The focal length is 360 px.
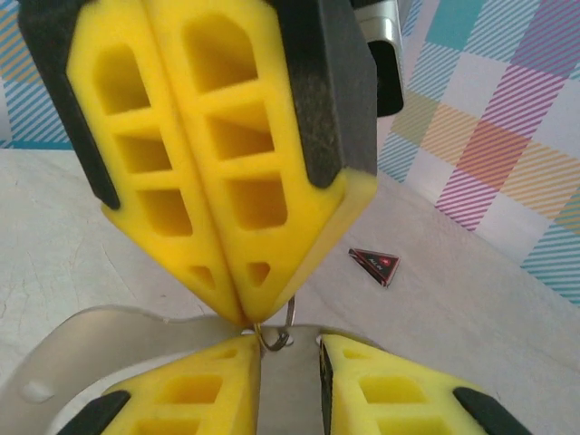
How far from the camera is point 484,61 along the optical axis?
570mm

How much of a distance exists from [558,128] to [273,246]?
58.7cm

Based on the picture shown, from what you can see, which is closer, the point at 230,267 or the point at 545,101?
the point at 230,267

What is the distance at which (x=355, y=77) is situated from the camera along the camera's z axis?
5.9cm

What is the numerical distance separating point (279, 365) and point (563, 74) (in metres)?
0.53

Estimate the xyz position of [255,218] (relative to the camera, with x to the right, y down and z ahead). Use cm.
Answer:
(-0.5, 0.0, 6.3)

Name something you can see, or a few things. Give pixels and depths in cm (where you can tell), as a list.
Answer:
- red-and-black triangle (374, 265): 43.0 cm
- keyring (291, 314)

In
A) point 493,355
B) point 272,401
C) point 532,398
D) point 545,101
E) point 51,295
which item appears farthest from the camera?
point 545,101

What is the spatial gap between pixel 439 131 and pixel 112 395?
0.69 metres

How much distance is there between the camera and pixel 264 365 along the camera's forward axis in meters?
0.28

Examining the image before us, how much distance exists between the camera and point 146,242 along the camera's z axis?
0.223ft

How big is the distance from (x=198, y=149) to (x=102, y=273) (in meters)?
0.32

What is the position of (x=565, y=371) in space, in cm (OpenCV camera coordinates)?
(28.4, 15.5, 35.9)

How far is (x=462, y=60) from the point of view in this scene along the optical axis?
0.60m

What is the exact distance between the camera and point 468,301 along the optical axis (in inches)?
16.69

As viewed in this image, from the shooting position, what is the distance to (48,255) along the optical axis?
0.33 metres

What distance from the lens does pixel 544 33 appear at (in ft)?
1.64

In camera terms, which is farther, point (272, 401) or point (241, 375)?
point (272, 401)
